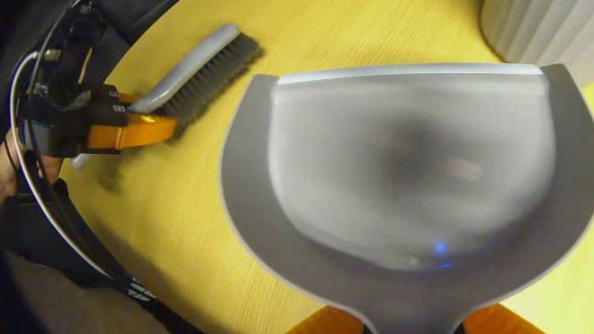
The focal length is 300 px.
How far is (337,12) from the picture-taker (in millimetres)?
341

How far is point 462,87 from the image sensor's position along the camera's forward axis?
143 millimetres

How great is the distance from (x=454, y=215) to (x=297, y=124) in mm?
114

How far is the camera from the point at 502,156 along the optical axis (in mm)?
127

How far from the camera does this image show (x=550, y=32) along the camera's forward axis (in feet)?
0.499

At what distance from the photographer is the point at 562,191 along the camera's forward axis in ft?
0.319

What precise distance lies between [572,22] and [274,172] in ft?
0.890

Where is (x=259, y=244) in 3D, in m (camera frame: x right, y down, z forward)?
(-0.020, 0.041, 0.135)

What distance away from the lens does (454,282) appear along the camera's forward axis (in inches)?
4.45

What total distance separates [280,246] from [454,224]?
9.3 cm

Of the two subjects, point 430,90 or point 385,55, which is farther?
point 385,55

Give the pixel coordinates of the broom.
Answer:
(202,69)

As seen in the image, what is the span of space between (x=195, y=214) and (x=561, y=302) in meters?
0.375

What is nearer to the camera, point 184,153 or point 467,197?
point 467,197

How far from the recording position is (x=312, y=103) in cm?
18.3

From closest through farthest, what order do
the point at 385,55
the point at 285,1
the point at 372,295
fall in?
1. the point at 372,295
2. the point at 385,55
3. the point at 285,1

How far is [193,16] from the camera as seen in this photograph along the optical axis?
487 millimetres

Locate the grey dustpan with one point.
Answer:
(408, 163)

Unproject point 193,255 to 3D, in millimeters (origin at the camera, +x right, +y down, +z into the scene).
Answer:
(-121, 104, 291)
